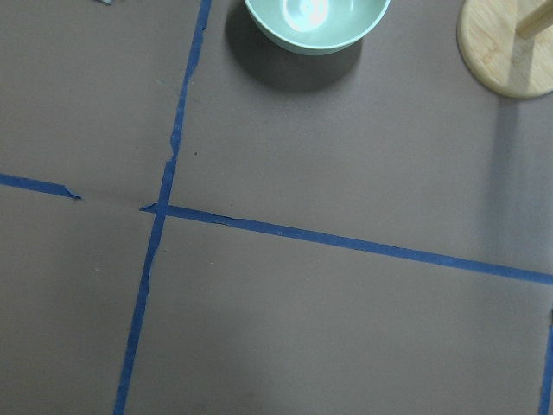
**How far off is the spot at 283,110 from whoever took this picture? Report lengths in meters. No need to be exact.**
Approximately 0.39 m

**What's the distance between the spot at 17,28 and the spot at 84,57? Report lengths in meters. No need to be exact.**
Approximately 0.07 m

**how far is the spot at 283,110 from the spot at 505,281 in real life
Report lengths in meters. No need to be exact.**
Approximately 0.28 m

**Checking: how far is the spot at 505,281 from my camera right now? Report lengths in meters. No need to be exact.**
Approximately 0.40 m

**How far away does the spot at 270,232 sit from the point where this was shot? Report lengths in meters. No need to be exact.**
Approximately 0.38 m

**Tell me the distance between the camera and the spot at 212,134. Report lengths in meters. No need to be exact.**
Approximately 0.38 m

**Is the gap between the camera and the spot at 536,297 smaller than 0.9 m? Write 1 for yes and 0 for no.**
1

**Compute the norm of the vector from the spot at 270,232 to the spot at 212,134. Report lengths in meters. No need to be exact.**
Approximately 0.11 m

